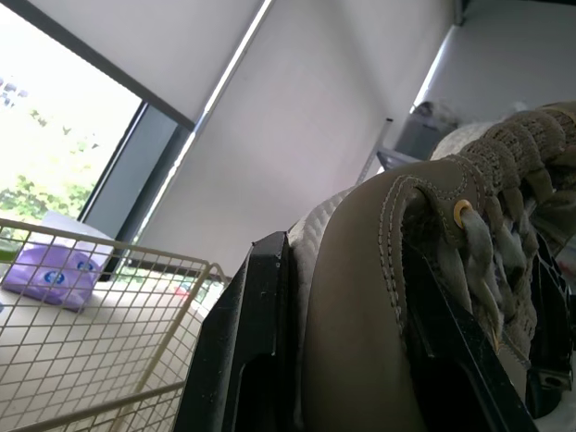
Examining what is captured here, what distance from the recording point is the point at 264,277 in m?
0.07

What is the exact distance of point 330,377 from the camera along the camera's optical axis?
6.1cm

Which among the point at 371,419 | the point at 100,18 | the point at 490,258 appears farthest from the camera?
the point at 100,18

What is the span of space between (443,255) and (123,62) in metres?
1.00

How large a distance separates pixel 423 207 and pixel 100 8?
98.7 cm

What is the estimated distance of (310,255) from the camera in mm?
79

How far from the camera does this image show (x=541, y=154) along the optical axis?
11.5 cm

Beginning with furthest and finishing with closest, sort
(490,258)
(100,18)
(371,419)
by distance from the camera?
(100,18) > (490,258) > (371,419)

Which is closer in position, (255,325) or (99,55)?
(255,325)

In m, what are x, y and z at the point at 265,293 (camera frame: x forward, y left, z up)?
(0.069, 0.004, -0.015)

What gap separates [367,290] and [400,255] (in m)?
0.01

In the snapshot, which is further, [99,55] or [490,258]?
[99,55]

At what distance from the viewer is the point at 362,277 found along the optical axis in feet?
0.21

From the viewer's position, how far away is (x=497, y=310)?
95mm

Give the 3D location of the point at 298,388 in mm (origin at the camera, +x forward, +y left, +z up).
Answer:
(65, -2, -31)

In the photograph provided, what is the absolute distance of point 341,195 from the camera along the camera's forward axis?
84 millimetres

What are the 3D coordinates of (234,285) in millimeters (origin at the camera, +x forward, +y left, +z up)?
(74, 11, -14)

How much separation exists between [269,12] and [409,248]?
1.28m

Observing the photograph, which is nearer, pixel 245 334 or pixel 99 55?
pixel 245 334

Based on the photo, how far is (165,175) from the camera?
1.09 metres

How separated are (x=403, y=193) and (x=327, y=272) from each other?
0.03 meters

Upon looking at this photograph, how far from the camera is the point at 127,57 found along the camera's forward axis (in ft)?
2.96

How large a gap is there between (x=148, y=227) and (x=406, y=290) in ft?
3.73
